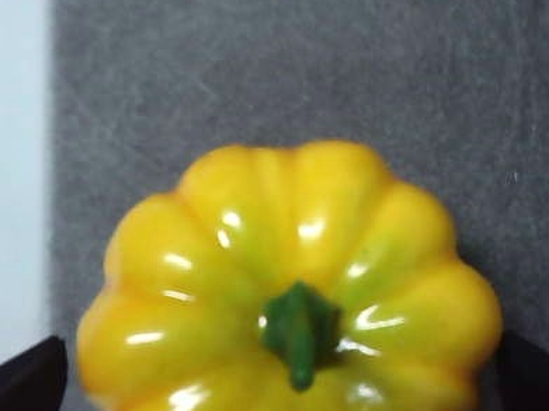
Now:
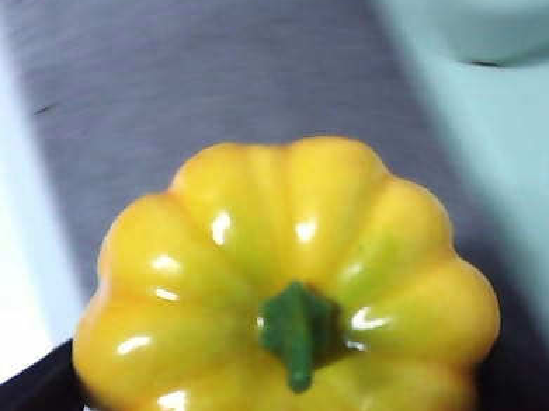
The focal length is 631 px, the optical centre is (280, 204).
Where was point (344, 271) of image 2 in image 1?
moved
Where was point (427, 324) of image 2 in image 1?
moved
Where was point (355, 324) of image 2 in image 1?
moved
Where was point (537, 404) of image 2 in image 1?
on the gripper
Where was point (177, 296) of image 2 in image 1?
moved
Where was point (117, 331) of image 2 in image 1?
moved
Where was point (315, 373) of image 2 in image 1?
moved
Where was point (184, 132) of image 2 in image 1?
[275, 95]
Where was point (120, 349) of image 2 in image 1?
moved
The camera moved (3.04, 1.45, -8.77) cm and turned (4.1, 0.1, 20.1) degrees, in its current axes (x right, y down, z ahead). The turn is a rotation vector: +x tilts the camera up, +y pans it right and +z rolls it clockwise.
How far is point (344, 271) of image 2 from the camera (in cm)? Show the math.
Match in image 1: it moved, so can't triangulate
Depth: about 11.0 cm
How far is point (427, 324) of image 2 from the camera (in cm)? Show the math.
Match in image 1: it moved, so can't triangulate
Depth: about 11.0 cm
